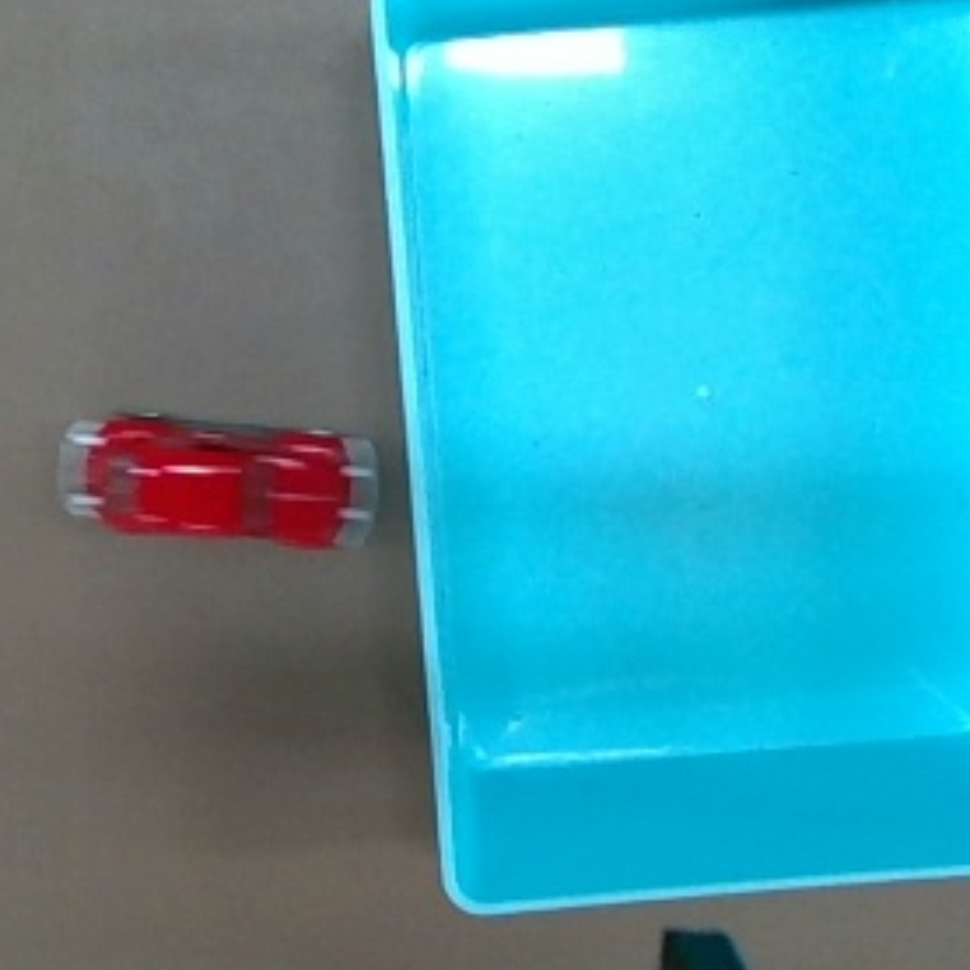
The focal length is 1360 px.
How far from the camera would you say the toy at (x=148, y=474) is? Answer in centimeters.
It's about 48.8 cm away.
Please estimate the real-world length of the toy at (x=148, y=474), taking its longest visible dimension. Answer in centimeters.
12.1 cm or so.
